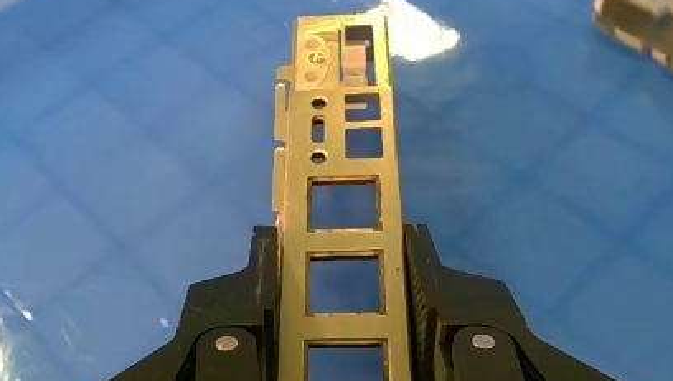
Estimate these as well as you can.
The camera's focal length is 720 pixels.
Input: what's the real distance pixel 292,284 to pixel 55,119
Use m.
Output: 0.156
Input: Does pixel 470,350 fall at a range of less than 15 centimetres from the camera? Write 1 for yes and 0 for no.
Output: 1
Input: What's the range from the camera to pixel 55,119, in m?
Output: 0.270
